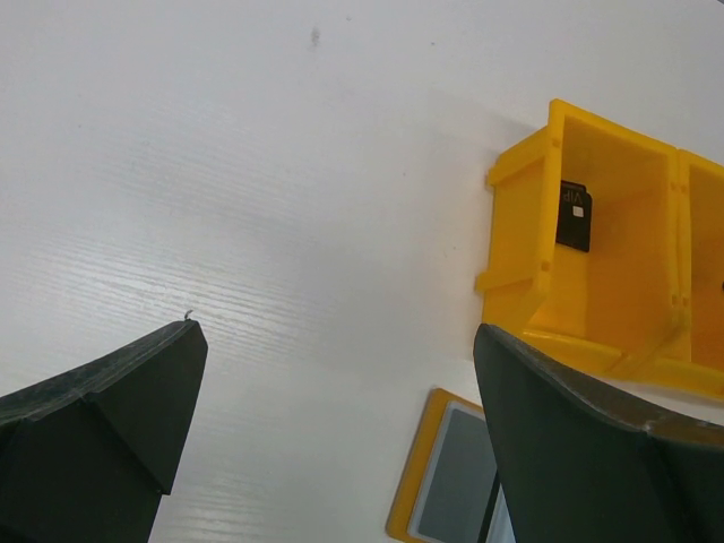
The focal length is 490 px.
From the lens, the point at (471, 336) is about 37.4 centimetres away.
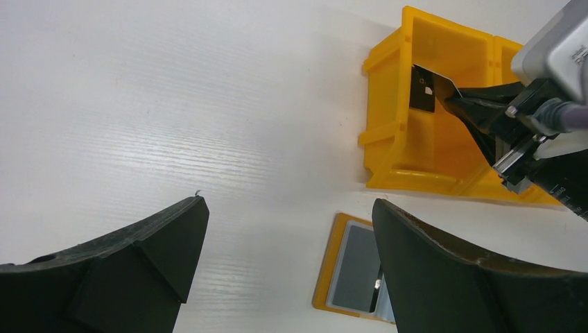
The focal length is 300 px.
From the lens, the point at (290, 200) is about 31.8 centimetres away.
